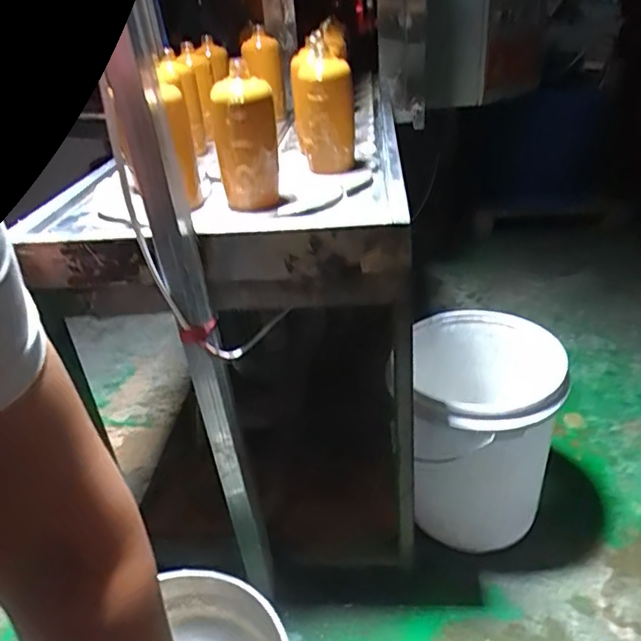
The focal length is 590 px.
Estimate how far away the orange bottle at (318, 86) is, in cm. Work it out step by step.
Edge pixels: (327, 18), (341, 173)
True span ≈ 25.1 cm
Span in the image = √((341 − 327)² + (173 − 18)²) = 156 px
Distance = focal length × true span ÷ span in the image = 590 × 25.1 ÷ 156 = 94.9 cm
